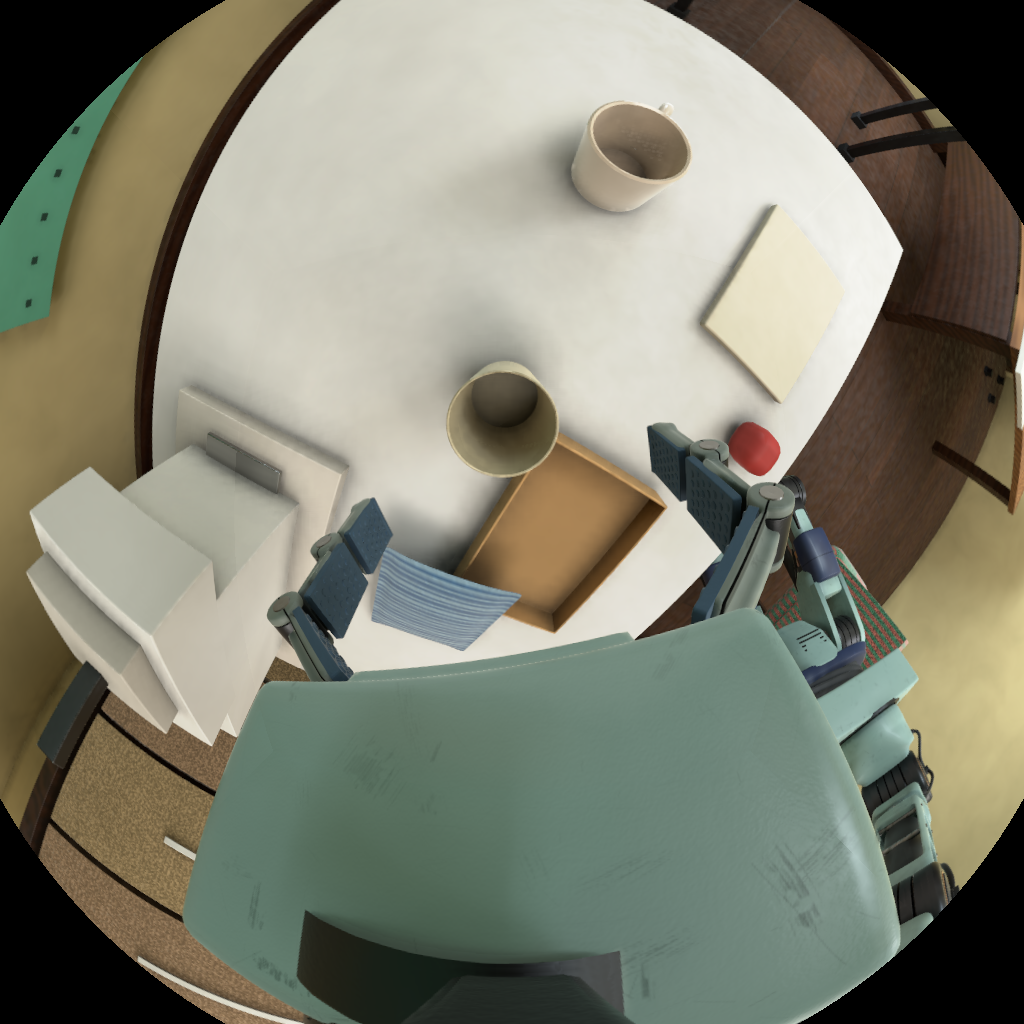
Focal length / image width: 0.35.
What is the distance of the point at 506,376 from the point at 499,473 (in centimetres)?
11.3

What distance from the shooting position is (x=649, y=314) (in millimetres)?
284

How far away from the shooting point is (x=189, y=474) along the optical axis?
0.911 feet

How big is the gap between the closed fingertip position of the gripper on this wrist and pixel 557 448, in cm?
19.4

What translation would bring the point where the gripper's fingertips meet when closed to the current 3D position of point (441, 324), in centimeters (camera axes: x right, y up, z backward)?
(-6.5, 15.9, -12.1)

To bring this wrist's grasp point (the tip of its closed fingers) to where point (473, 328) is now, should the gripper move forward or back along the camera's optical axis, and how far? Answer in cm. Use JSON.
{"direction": "forward", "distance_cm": 12.4}

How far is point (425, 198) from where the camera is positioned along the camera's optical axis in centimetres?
22.6

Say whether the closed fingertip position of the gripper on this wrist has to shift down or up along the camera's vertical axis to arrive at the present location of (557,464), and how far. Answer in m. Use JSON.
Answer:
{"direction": "up", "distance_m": 0.035}

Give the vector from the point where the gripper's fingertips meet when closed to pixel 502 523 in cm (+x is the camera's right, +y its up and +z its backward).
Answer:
(-1.0, -2.7, -22.6)

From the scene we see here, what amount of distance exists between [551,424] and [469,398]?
0.10m

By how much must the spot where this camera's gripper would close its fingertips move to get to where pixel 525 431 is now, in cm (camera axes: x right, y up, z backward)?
(1.3, 5.7, -13.9)

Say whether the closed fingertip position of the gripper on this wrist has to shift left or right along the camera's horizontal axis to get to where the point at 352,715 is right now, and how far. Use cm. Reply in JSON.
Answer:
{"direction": "left", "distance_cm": 2.4}

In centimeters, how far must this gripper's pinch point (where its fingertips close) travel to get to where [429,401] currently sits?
20.2

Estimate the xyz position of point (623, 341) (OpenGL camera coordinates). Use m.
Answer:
(0.106, 0.162, -0.299)

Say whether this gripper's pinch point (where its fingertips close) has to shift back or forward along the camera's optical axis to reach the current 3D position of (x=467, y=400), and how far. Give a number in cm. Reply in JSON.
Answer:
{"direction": "forward", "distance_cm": 12.9}

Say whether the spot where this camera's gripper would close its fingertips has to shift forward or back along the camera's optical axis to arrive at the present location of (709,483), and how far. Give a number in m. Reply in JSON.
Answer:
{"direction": "back", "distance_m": 0.066}

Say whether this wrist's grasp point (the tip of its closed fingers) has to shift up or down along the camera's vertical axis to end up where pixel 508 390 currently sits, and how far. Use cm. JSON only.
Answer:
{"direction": "up", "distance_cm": 9.9}

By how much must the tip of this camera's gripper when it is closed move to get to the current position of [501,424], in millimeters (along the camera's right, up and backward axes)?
(-10, 70, -163)

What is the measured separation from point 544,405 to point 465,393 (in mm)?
65

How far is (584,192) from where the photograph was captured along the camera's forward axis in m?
0.21
